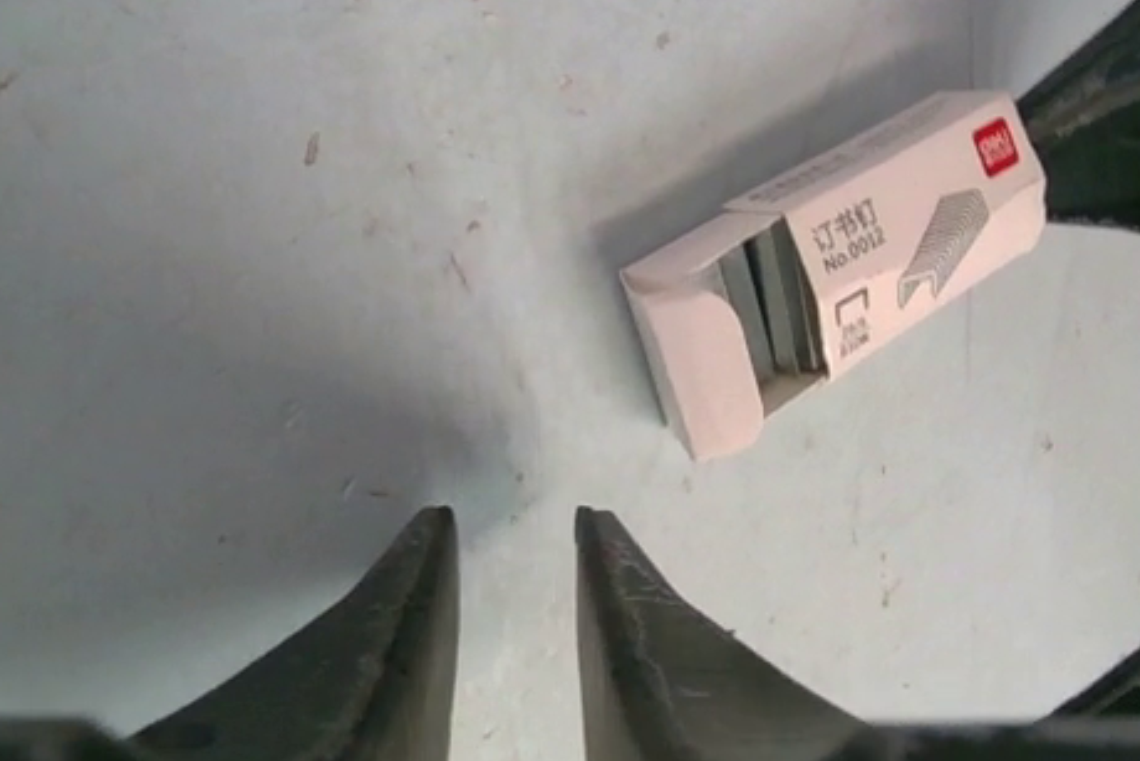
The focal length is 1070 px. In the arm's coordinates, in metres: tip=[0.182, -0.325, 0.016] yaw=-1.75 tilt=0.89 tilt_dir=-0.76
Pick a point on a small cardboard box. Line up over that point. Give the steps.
Small cardboard box: at (885, 224)
Where the gripper would land: (478, 519)
Error right in the picture ≈ 0.064 m
Error up in the picture ≈ 0.042 m
Picture right, in the arm's axes = (cos(yaw), sin(yaw)) = (cos(-1.75), sin(-1.75)) = (-0.178, -0.984)
Picture up, in the arm's axes = (-sin(yaw), cos(yaw)) = (0.984, -0.178)
Move = error right * picture right + error up * picture up = 0.064 * (-0.178, -0.984) + 0.042 * (0.984, -0.178) = (0.030, -0.070) m
New position = tip + move = (0.182, -0.325) + (0.030, -0.070) = (0.212, -0.395) m
Distance to move = sqrt(0.030^2 + (-0.070)^2) = 0.076 m
Lined up to begin with (within 0.02 m)? 0.076 >= 0.02, so no
